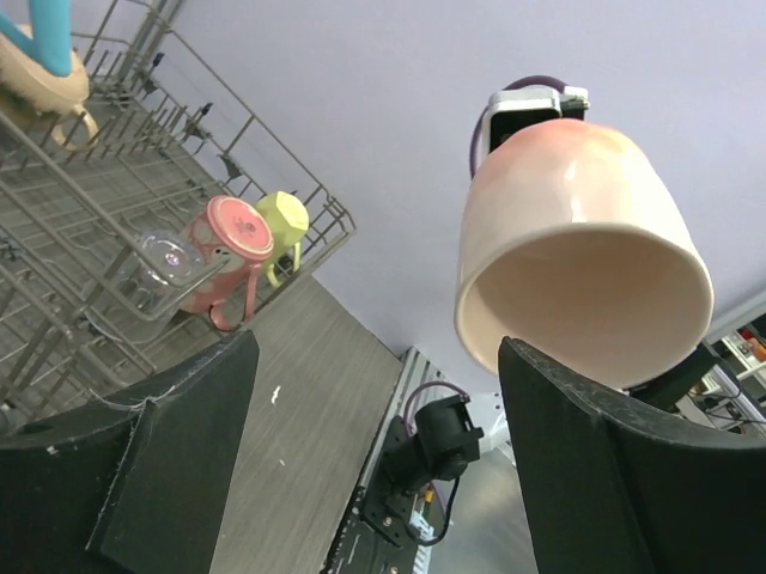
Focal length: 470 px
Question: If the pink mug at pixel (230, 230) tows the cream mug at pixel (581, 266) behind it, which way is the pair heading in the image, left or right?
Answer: Left

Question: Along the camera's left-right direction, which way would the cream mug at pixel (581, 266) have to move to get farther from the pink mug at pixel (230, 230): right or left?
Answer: Right

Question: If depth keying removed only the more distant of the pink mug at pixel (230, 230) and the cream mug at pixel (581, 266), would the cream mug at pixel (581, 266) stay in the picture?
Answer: Yes

